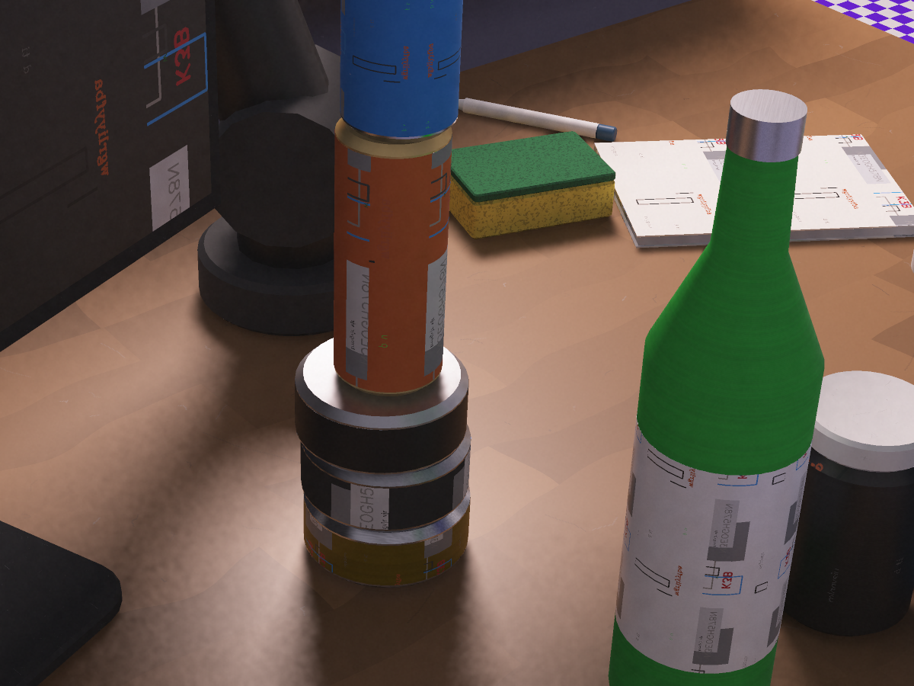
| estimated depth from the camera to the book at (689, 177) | 1325 mm. |
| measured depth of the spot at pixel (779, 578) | 841 mm. |
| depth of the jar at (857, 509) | 890 mm. |
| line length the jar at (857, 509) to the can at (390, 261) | 247 mm. |
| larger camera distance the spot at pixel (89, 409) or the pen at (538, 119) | The pen at (538, 119). |
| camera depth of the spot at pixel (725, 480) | 796 mm. |
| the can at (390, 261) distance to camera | 868 mm. |
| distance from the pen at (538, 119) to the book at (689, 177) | 134 mm. |
